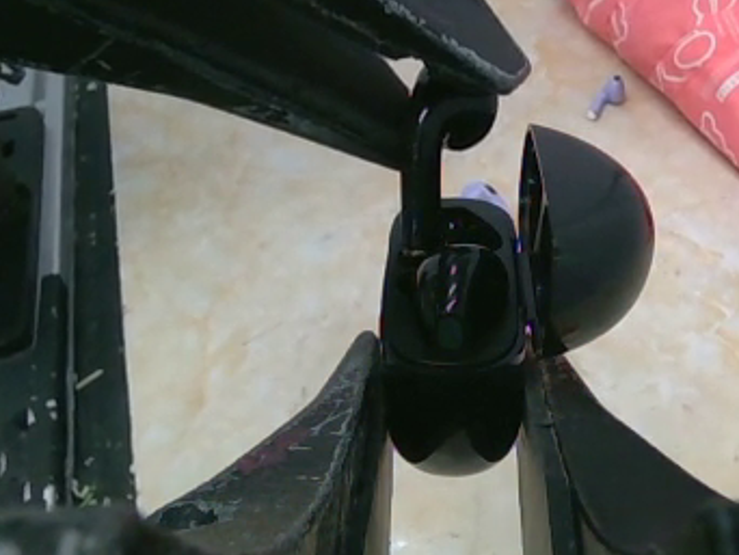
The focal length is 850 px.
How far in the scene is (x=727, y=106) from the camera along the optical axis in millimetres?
402

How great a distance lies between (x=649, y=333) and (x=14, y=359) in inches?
10.95

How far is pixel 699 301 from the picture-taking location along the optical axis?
363 millimetres

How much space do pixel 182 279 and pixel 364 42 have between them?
32.4 cm

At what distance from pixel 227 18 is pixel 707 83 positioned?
359mm

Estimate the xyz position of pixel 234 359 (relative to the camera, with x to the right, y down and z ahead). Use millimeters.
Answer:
(-57, 35, 382)

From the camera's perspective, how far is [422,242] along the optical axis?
0.129 meters

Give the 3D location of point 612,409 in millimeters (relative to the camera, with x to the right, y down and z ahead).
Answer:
(97, 53, 332)

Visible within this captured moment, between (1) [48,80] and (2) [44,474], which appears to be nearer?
(2) [44,474]

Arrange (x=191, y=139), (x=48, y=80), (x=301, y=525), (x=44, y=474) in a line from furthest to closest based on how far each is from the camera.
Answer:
(x=48, y=80) → (x=191, y=139) → (x=44, y=474) → (x=301, y=525)

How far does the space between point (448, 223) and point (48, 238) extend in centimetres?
36.9

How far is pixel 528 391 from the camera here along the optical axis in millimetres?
116

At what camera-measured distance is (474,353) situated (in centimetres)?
11.1

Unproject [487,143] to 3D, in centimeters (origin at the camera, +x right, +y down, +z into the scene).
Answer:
(6.6, -7.4, 46.4)

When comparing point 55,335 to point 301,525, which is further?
point 55,335

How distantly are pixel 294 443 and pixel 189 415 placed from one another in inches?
10.81

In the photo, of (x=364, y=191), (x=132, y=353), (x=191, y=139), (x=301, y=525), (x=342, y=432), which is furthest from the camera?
(x=191, y=139)

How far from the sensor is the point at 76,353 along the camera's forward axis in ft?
1.332

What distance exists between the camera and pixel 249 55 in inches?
4.51

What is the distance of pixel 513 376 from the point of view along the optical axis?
0.111m

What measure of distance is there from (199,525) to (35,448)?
0.314 meters

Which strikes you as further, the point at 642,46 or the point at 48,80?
the point at 48,80

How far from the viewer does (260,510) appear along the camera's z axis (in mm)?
79
